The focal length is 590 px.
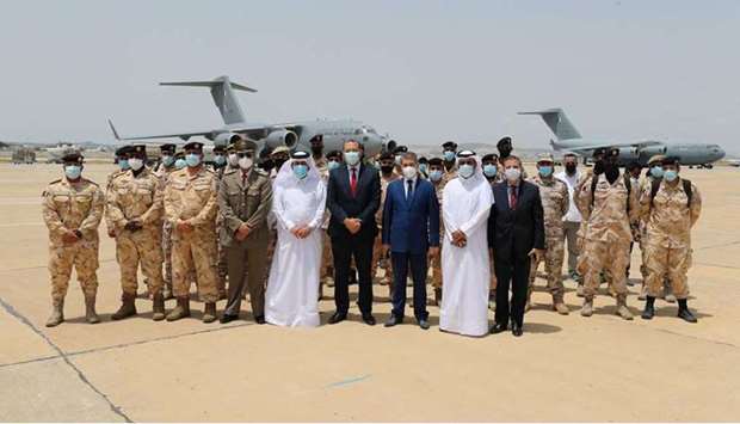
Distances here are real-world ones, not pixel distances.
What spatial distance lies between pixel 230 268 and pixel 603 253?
3852 millimetres

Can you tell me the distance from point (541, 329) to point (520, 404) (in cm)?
199

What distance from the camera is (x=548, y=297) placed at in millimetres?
7145

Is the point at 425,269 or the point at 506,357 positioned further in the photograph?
the point at 425,269

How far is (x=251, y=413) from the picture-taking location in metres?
3.67

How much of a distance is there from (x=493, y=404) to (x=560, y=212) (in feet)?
10.8

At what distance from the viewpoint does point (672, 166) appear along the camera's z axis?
19.6ft

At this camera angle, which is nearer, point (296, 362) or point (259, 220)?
point (296, 362)

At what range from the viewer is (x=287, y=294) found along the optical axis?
5.83 meters

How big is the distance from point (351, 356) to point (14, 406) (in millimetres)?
2359

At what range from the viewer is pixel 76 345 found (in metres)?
5.03

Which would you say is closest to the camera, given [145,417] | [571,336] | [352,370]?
[145,417]

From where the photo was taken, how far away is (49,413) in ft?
12.0

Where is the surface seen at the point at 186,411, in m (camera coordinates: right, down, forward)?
(-1.15, 1.25, 3.70)

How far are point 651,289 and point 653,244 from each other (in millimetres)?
466

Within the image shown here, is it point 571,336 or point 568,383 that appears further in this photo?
point 571,336

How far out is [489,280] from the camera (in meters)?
6.02

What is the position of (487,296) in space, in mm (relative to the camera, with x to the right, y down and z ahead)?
(1103, 795, 5535)

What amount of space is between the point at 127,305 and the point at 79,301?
1.03m

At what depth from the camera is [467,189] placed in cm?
560

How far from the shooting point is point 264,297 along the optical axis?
19.9 feet

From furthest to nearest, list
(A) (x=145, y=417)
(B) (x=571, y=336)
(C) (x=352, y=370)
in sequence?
(B) (x=571, y=336) → (C) (x=352, y=370) → (A) (x=145, y=417)

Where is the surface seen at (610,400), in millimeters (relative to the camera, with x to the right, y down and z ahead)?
(1590, 1247, 3902)
